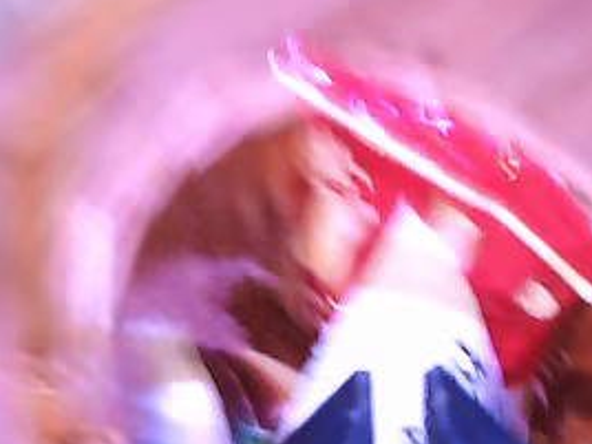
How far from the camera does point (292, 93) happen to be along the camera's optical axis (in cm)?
32.8

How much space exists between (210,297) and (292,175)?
5.6cm

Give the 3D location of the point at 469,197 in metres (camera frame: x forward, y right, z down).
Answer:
(0.305, 0.054, -0.007)

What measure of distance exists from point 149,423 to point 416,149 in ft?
0.382

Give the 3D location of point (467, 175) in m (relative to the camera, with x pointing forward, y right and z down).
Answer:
(0.308, 0.053, -0.014)

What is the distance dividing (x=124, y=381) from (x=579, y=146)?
0.286 meters

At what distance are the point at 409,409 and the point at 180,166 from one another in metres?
0.121

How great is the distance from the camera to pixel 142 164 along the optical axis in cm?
31.4

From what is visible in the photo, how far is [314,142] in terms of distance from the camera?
13.06 inches

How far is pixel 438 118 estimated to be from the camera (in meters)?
0.326

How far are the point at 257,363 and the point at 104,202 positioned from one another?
0.220 ft

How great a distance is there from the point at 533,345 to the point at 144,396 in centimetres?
11.7

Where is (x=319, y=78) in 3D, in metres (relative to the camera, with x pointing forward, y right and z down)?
(0.328, 0.008, -0.047)

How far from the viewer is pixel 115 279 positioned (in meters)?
0.295

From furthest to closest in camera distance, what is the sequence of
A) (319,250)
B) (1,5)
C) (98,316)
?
(1,5)
(319,250)
(98,316)

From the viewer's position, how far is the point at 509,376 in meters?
0.314

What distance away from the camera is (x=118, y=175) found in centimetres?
31.2

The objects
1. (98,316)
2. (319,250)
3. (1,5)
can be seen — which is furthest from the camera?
(1,5)

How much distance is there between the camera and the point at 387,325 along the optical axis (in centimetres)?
25.6

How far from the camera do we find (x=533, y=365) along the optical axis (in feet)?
1.018

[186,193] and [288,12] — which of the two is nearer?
[186,193]

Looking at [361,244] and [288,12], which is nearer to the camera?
[361,244]

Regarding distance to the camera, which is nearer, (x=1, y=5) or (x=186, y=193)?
(x=186, y=193)
